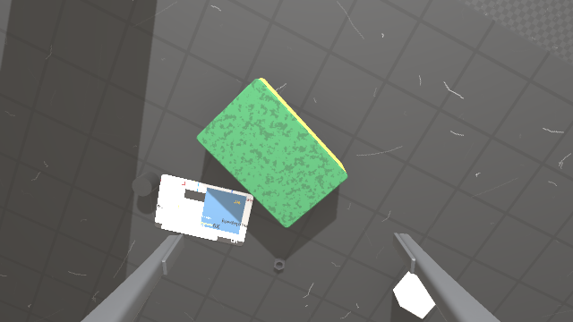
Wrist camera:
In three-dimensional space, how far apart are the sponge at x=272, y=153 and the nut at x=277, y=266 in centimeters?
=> Approx. 12.5 centimeters
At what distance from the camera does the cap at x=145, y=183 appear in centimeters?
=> Approx. 28.0 centimeters
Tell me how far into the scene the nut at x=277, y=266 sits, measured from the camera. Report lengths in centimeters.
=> Approx. 31.3 centimeters
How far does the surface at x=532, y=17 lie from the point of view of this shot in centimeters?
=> Approx. 90.2 centimeters
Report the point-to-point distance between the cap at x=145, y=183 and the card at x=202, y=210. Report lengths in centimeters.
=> Approx. 5.6 centimeters
